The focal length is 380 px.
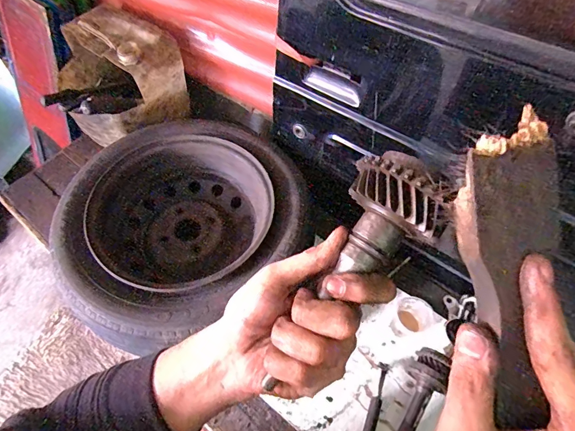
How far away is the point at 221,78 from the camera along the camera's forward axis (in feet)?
3.179

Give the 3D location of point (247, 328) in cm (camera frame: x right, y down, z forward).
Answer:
(-2.8, 7.5, 25.7)

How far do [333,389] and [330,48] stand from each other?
0.623 meters

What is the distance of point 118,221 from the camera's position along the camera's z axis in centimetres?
79.2

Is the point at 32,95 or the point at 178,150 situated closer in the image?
the point at 178,150

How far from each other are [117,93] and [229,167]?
0.404m

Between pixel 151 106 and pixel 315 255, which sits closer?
pixel 315 255

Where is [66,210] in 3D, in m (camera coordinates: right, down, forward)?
(-0.452, -0.010, 0.730)

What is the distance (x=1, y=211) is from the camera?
156.7 centimetres

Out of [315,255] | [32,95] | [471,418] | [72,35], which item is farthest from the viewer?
[32,95]

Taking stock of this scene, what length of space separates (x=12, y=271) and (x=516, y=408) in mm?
1914

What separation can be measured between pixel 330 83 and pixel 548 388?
593mm

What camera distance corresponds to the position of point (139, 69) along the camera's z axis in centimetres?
83.5

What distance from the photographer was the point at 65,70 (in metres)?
0.948

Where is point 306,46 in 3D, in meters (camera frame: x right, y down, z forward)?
(0.029, -0.298, 0.670)

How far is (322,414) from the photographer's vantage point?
2.417 feet

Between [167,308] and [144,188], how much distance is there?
0.328 meters

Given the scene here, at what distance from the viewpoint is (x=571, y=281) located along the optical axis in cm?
63.0

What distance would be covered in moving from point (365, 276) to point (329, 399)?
58.9 centimetres

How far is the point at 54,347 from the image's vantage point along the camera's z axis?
1.337 metres

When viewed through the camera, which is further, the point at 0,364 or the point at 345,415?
the point at 0,364

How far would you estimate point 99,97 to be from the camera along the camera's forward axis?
0.942 metres

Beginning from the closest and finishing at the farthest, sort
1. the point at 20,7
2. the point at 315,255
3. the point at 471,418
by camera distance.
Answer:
the point at 471,418
the point at 315,255
the point at 20,7
